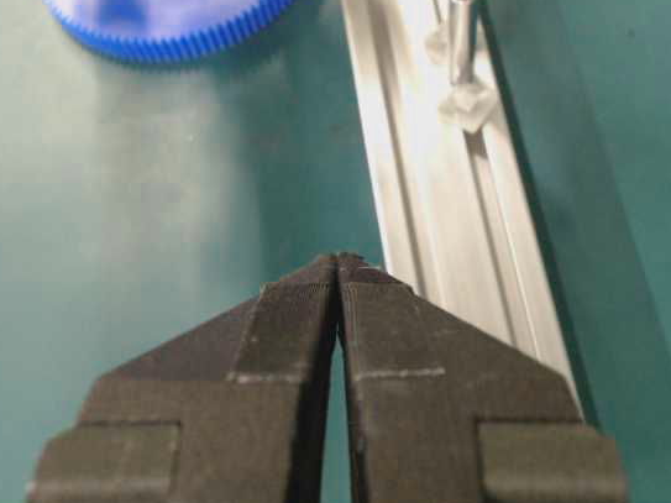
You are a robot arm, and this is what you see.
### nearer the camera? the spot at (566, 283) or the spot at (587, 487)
The spot at (587, 487) is the nearer one.

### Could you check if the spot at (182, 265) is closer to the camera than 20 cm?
no

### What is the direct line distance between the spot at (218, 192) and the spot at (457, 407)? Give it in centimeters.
Close to 28.8 cm.

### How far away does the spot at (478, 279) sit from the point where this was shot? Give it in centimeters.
Roughly 30.9 cm from the viewpoint.

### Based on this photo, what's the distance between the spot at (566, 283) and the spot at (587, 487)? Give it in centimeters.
Just about 25.5 cm.

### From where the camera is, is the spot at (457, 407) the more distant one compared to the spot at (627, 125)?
no

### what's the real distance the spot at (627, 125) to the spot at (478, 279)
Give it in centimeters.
Best guess: 10.6 cm.

